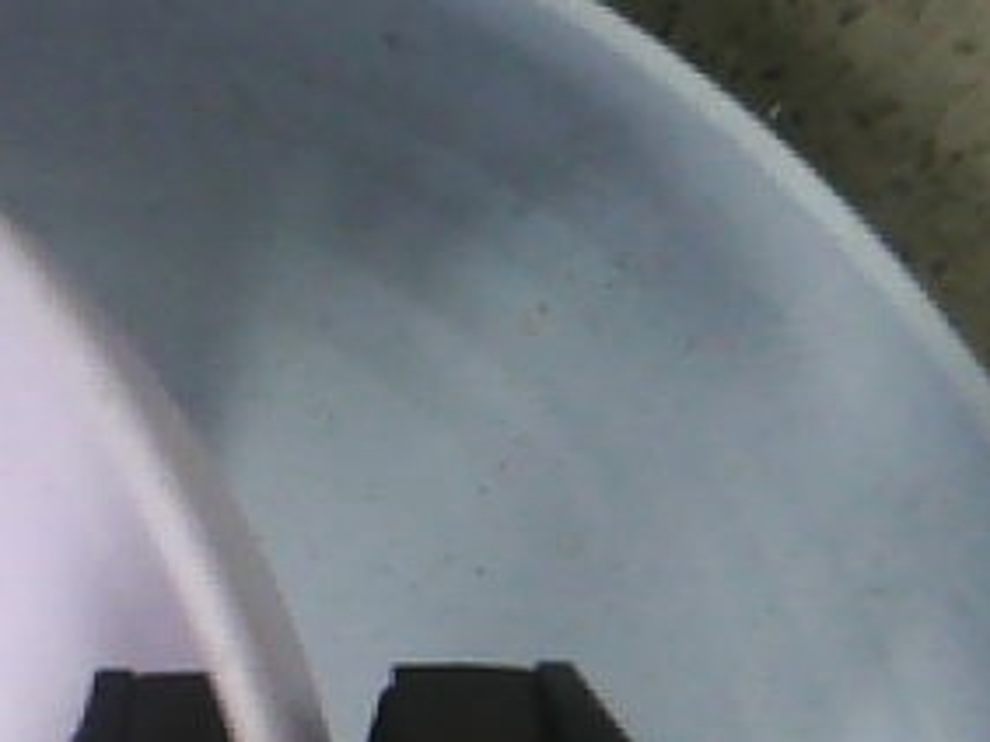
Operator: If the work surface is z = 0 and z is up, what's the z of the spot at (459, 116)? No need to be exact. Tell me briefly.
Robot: It's 0.02 meters up.
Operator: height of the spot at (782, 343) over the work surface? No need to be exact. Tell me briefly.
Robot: Its height is 0.02 meters.
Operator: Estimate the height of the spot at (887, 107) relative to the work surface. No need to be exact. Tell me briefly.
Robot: It's 0.00 meters up.
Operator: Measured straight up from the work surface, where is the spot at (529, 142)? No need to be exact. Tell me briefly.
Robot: Its height is 0.02 meters.
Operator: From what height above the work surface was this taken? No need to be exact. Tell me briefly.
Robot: The camera is at 0.18 meters.
